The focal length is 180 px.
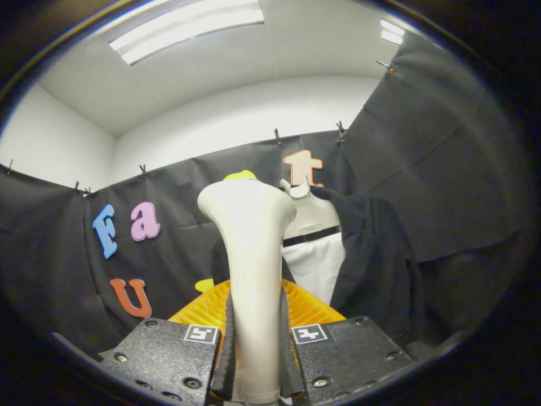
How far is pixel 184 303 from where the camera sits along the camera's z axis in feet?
2.223

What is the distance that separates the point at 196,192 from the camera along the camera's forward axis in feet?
2.788

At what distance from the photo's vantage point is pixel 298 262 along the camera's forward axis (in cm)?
29.8

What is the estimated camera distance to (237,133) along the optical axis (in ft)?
4.422

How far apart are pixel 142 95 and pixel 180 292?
1.982m

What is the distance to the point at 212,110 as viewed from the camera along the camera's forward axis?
1.439 metres

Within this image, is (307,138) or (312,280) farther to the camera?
(307,138)

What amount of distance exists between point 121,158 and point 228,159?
1.306 meters

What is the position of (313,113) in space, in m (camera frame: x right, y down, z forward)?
(0.395, -0.917, 1.402)

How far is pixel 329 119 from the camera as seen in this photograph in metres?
1.385

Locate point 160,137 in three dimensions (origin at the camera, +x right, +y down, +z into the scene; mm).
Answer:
(-987, -690, 1333)

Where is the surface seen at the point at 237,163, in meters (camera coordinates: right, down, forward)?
(-0.167, -0.234, 0.900)

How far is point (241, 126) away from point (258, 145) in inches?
23.43

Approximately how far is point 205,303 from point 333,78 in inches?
98.28

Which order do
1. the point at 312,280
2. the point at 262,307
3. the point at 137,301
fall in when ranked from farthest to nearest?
the point at 137,301
the point at 312,280
the point at 262,307

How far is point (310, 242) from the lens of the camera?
0.308 metres

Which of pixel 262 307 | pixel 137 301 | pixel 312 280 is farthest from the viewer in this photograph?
pixel 137 301

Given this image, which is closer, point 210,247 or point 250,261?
point 250,261

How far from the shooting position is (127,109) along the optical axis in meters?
1.176

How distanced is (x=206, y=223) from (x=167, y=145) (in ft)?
3.386

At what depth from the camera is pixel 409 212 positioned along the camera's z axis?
53.8 cm

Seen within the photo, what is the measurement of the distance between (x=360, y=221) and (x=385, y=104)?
62.0cm
